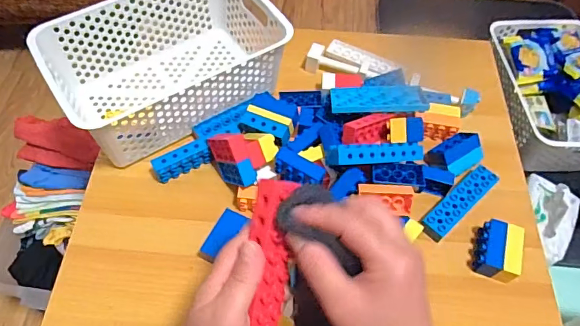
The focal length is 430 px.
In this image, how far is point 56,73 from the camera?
1.947 ft

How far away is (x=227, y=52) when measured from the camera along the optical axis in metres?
0.72

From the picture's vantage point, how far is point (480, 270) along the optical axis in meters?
0.52

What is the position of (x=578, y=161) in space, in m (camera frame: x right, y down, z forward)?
(0.531, 0.001, 0.836)

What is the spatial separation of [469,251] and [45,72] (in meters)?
0.58

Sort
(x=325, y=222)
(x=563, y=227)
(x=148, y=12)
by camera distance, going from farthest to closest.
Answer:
(x=563, y=227) → (x=148, y=12) → (x=325, y=222)

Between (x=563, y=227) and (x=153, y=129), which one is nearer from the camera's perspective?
(x=153, y=129)

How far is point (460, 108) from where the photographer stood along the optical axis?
25.23 inches

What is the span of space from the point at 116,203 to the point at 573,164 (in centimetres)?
82.4

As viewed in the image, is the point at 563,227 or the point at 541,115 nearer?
the point at 563,227

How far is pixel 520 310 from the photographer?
0.51 meters

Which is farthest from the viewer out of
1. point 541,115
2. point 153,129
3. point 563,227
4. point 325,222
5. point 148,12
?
point 541,115

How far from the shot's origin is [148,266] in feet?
1.63

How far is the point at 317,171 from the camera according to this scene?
527mm

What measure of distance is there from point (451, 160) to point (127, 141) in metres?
0.43

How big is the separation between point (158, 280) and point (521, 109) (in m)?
0.70

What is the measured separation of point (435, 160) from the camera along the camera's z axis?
23.83 inches

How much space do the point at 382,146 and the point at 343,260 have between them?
0.897 feet

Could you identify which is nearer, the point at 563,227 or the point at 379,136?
the point at 379,136

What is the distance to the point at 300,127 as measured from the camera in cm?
61.3

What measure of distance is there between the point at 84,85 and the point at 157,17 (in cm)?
15.5

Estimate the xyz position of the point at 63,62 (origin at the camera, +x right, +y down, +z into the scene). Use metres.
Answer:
(-0.331, -0.144, 0.606)

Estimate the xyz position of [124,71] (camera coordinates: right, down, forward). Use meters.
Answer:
(-0.267, -0.145, 0.674)
